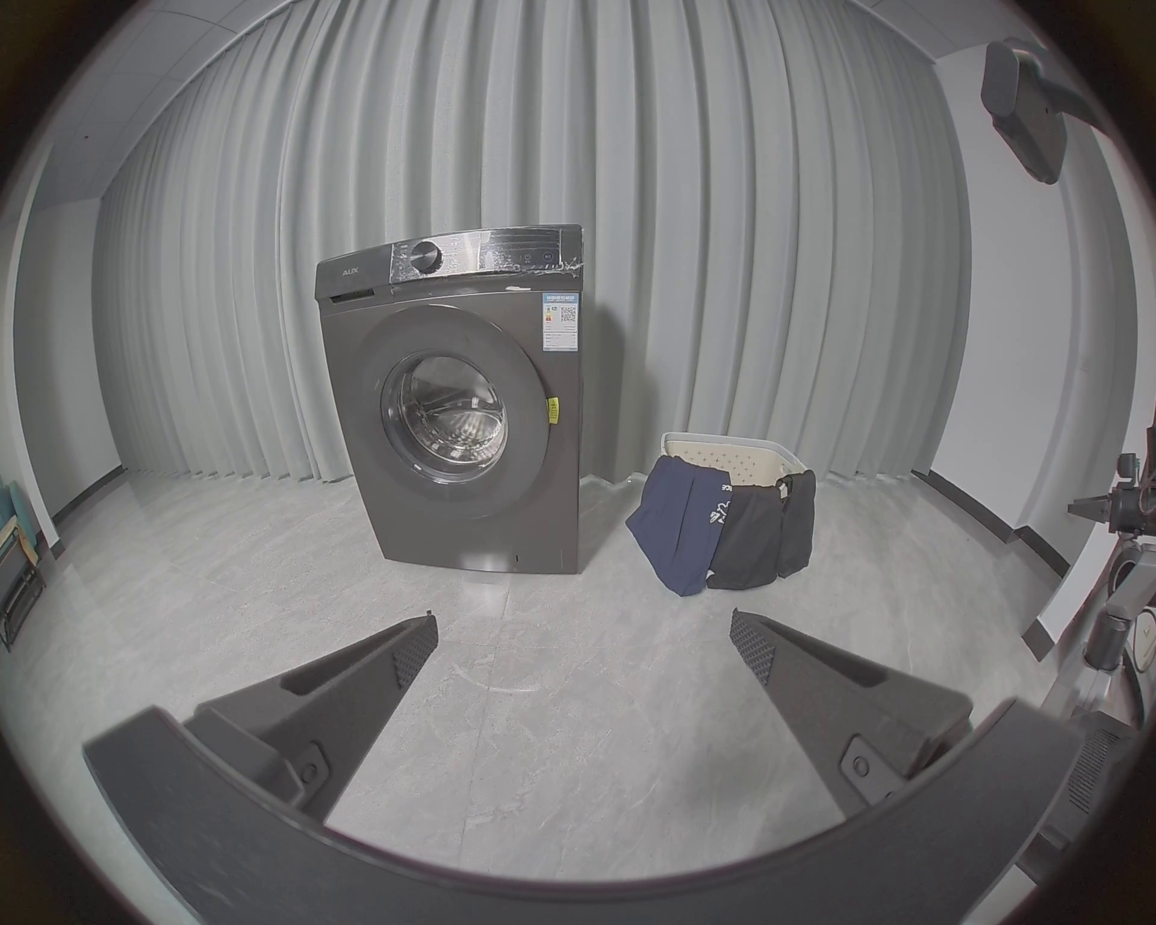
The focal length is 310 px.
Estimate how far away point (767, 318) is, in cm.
103.9
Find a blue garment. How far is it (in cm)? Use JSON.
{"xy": [676, 525], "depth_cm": 69.0}
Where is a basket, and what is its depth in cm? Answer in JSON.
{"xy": [752, 460], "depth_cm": 89.0}
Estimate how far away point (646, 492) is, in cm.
76.2
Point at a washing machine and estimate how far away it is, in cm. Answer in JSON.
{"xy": [451, 335], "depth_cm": 54.6}
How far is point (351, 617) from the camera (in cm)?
66.0
